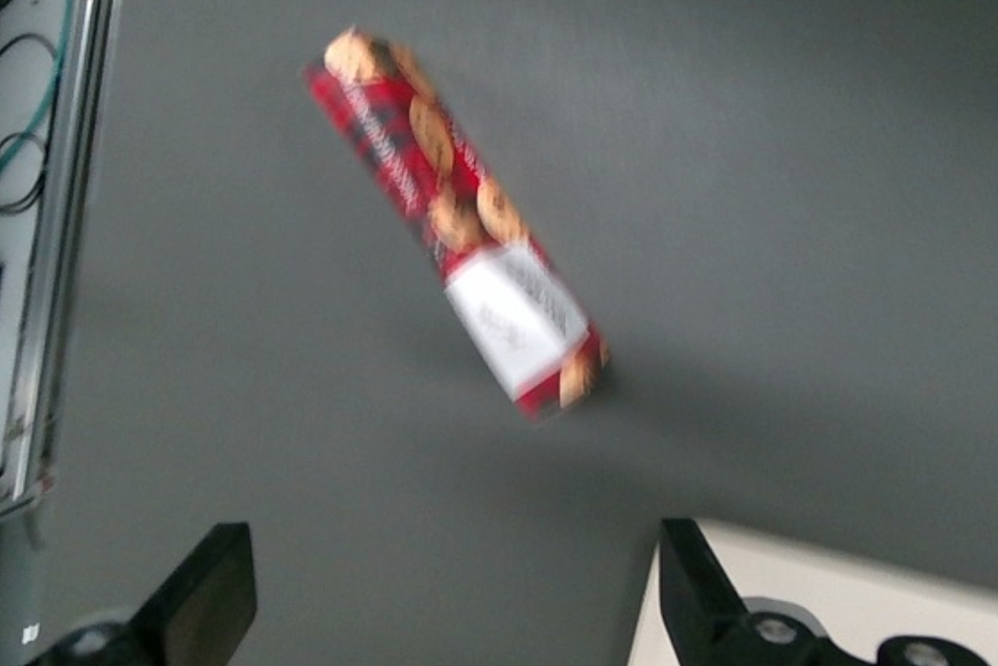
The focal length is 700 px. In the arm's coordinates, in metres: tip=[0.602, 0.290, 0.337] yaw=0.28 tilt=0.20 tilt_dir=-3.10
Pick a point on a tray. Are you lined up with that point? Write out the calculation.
Tray: at (857, 632)
Spot straight below the gripper: (570, 328)
Offset right in the image ≈ 0.177 m
Offset up in the image ≈ -0.183 m
Image right, in the arm's axes = (cos(yaw), sin(yaw)) = (cos(0.28), sin(0.28)) = (0.961, 0.276)
Image up, in the arm's axes = (-sin(yaw), cos(yaw)) = (-0.276, 0.961)
Move = offset right * image right + offset up * image up = 0.177 * (0.961, 0.276) + (-0.183) * (-0.276, 0.961) = (0.221, -0.127) m
Target = tip + move = (0.602, 0.290) + (0.221, -0.127) = (0.823, 0.163) m
Distance to move = sqrt(0.221^2 + (-0.127)^2) = 0.255 m
Lined up (within 0.02 m)? 0.255 >= 0.02, so no
